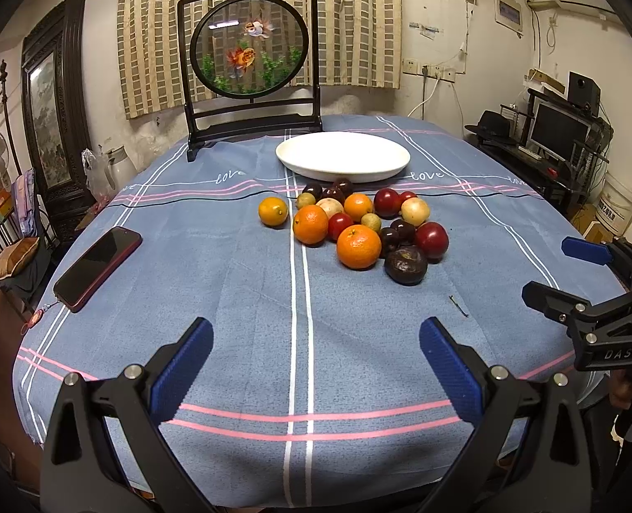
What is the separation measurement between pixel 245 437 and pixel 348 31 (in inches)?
53.61

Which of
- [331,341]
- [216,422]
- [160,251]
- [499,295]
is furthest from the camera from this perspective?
[160,251]

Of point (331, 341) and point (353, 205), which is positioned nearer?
point (331, 341)

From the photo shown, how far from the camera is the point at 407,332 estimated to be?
0.199 metres

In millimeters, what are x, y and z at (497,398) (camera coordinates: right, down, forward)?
(52, 42, 51)

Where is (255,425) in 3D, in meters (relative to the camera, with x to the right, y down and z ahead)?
(-0.040, 0.113, 0.138)

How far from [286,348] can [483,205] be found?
37.6 cm

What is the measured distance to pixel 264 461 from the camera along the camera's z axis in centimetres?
11.8

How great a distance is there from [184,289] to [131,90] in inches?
53.55

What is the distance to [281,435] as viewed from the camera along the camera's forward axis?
0.132 metres

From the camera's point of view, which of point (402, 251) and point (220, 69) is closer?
point (402, 251)

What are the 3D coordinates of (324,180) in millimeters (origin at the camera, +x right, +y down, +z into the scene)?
(15, -125, 408)

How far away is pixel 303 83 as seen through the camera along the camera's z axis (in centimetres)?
103.5

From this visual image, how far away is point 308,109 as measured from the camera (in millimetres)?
1158

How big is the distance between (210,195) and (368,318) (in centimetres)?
32.2

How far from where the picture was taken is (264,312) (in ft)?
0.714

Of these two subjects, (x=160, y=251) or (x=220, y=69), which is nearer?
(x=160, y=251)

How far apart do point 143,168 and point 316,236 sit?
1489mm

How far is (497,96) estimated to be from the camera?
3.483 ft

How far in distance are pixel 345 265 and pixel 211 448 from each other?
0.683ft

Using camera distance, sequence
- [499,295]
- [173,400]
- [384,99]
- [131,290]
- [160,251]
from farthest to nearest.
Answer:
[384,99] > [160,251] > [131,290] > [499,295] > [173,400]

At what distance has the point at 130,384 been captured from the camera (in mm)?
55

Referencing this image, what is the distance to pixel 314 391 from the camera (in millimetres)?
158
